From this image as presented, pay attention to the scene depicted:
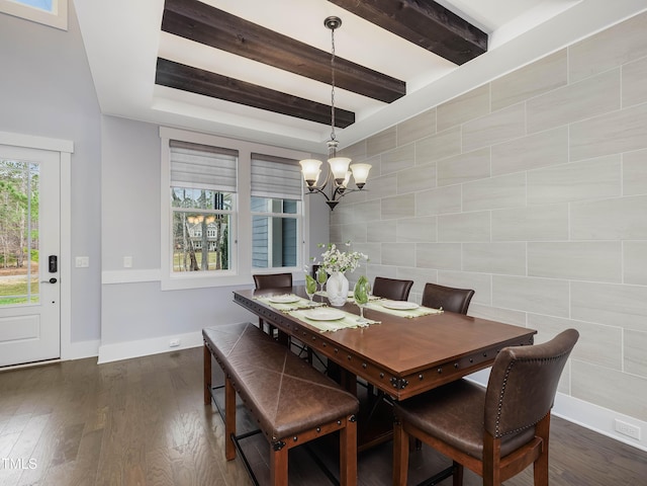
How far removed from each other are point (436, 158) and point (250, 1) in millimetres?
2190

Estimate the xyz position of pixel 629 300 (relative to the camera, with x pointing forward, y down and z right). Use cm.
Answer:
(203, 37, 199)

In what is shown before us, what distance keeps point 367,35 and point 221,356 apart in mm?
2604

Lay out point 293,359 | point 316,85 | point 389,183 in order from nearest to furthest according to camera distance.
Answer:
1. point 293,359
2. point 316,85
3. point 389,183

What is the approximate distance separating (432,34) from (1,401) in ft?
14.5

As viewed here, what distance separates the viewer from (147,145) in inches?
142

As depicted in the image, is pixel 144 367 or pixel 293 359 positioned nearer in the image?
pixel 293 359

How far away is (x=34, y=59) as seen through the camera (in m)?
3.33

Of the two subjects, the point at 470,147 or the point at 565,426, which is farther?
the point at 470,147

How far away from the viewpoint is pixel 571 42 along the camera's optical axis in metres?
2.26

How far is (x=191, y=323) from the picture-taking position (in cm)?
386

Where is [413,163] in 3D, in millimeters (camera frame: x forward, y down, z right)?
(3525, -898, 1023)

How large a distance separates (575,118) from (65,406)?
14.7 ft

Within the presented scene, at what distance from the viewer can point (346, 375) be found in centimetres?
236

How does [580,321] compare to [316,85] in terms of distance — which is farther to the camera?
[316,85]

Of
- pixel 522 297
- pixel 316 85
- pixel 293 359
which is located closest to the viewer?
pixel 293 359

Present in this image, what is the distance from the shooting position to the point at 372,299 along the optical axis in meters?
2.69

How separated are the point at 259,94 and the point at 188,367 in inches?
115

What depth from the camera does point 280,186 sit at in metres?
4.51

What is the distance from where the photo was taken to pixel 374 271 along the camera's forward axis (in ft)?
13.4

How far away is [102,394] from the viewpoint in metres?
2.69

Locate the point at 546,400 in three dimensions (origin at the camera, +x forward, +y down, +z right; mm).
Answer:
(1287, 649, 920)

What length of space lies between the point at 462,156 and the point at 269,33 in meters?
2.02
